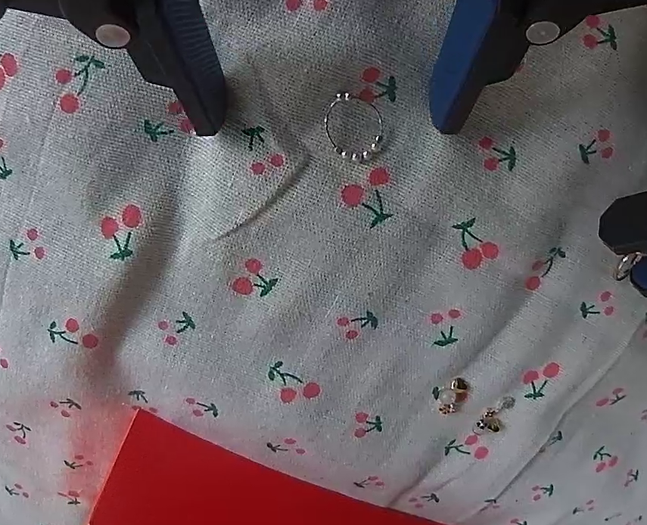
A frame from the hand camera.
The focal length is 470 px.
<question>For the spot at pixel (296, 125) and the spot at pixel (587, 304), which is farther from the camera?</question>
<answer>The spot at pixel (587, 304).</answer>
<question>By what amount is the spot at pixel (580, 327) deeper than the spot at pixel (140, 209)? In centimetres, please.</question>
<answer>Approx. 2.2 centimetres.</answer>
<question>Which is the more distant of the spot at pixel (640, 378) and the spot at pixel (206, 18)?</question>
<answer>The spot at pixel (640, 378).</answer>
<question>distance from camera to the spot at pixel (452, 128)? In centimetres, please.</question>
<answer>Approx. 10.9 centimetres.</answer>
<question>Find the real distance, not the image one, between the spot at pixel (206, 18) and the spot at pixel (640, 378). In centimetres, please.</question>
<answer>Approx. 20.6 centimetres.</answer>
